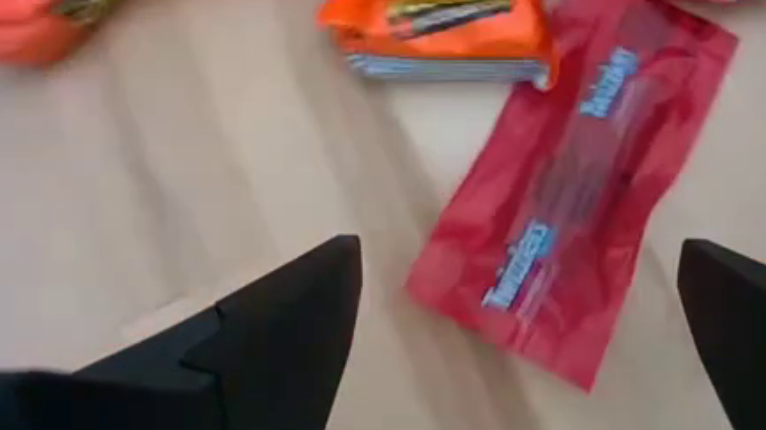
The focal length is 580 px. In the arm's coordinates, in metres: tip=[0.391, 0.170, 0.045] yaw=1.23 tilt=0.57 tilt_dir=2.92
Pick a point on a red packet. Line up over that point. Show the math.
Red packet: at (524, 268)
Spot straight below the gripper: (521, 260)
Offset right in the image ≈ 0.001 m
Offset up in the image ≈ -0.002 m
Image right, in the arm's axes = (cos(yaw), sin(yaw)) = (cos(1.23), sin(1.23)) = (0.334, 0.942)
Image up, in the arm's axes = (-sin(yaw), cos(yaw)) = (-0.942, 0.334)
Move = offset right × image right + offset up × image up = 0.001 × (0.334, 0.942) + (-0.002) × (-0.942, 0.334) = (0.002, 0.000) m
Target = tip + move = (0.391, 0.170) + (0.002, 0.000) = (0.393, 0.170) m
Length of the move = √(0.002² + 0.000²) = 0.002 m
Lined up to begin with (within 0.02 m)? 0.002 < 0.02, so yes
